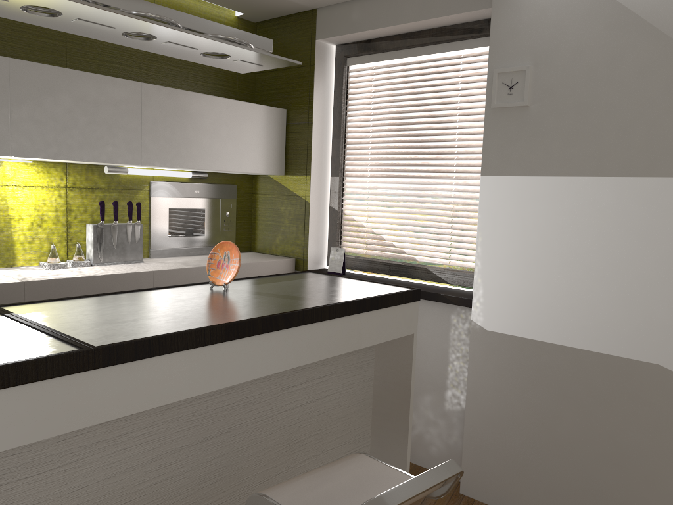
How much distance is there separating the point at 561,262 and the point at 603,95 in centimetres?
74

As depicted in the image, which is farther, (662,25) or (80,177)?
(80,177)

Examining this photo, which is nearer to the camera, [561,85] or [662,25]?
[662,25]

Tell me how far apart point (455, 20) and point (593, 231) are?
139 cm

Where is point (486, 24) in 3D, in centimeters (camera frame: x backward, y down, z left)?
(-309, -121, -79)

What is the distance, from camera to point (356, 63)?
3.69 metres

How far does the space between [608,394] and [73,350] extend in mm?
2175

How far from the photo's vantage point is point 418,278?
345 cm

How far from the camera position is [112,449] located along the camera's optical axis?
1.71m

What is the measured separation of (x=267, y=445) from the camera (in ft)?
7.22

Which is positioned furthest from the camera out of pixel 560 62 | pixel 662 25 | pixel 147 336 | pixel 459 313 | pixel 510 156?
pixel 459 313

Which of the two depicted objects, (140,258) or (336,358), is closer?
(336,358)

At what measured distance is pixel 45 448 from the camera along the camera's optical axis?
61.4 inches

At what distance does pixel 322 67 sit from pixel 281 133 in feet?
1.63

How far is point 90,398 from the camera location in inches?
56.1

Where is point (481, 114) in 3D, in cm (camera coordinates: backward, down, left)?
(-317, -75, -79)

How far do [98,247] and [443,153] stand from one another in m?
1.98

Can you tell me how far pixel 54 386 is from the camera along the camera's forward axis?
135 cm

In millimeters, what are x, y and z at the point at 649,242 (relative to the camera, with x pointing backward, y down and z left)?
(-2400, -42, -1287)

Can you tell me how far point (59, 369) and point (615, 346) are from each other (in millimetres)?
2176

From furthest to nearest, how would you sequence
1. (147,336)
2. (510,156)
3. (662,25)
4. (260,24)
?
1. (260,24)
2. (510,156)
3. (662,25)
4. (147,336)

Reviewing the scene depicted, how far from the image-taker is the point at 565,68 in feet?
8.46

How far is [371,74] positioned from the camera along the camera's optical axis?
3.64 metres
